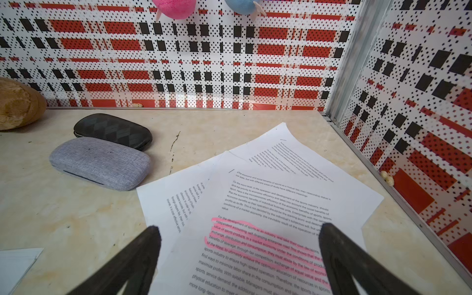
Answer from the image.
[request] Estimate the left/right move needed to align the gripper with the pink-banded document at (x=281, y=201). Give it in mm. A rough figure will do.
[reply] 62 to the right
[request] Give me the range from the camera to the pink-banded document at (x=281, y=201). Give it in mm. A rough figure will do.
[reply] 244
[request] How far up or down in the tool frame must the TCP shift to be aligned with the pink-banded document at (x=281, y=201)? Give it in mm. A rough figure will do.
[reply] 91 down
